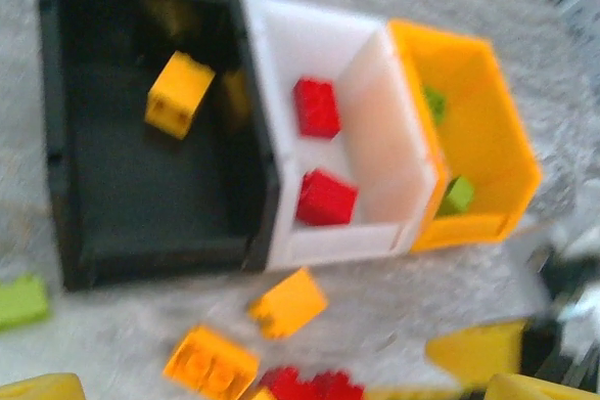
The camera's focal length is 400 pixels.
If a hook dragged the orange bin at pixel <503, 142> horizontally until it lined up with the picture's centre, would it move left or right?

Left

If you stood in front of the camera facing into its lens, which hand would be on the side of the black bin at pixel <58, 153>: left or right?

Right

